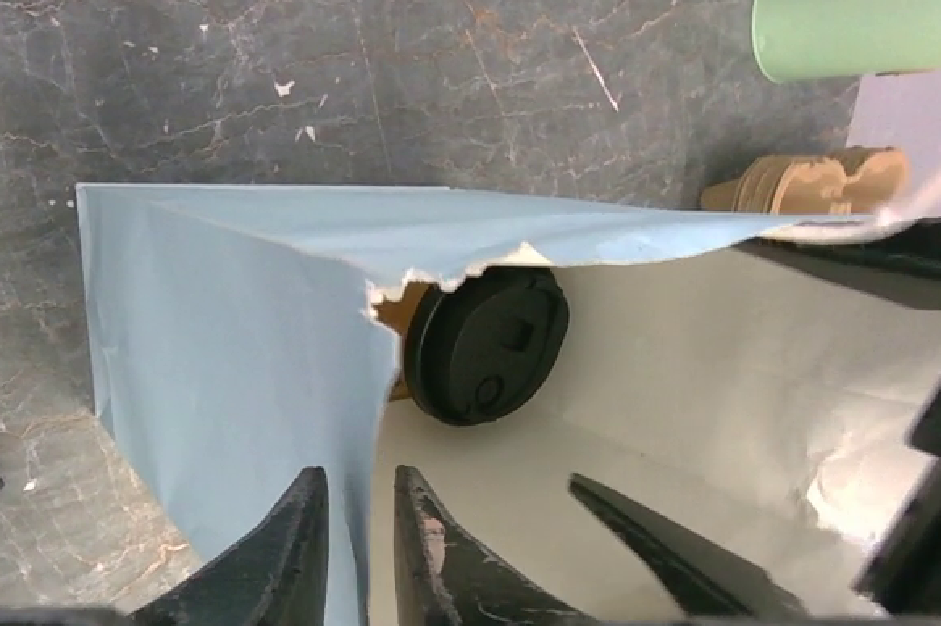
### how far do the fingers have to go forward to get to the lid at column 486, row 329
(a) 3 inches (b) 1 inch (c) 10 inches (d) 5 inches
d

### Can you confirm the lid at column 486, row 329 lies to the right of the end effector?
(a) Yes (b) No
a

